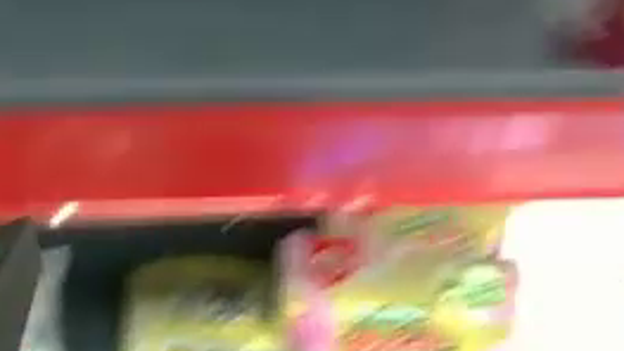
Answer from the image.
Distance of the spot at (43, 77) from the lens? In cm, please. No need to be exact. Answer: 29 cm
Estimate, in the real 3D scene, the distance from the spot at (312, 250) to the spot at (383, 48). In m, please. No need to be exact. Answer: 0.27 m
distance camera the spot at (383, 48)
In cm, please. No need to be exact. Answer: 32 cm
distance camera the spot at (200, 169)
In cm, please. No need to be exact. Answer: 29 cm
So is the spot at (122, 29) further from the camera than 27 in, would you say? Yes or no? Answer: no
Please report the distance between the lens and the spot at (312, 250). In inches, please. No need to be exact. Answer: 22 in
